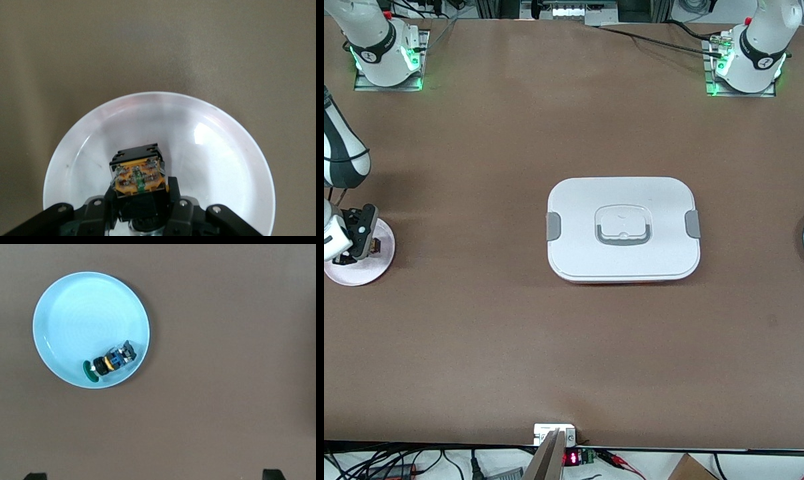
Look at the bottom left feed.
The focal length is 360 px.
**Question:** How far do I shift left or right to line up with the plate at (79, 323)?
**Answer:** left: 6.0 inches

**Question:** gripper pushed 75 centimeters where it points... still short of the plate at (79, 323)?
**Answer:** no

